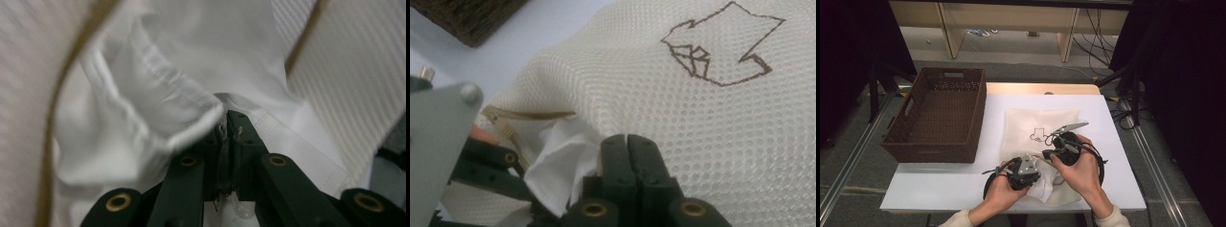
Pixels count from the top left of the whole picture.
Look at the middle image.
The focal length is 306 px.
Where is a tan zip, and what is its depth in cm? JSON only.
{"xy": [504, 123], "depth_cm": 20.5}
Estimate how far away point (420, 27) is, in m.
0.34
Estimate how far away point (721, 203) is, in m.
0.12
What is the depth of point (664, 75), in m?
0.17
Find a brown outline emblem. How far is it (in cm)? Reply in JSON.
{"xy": [722, 45], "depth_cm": 18.8}
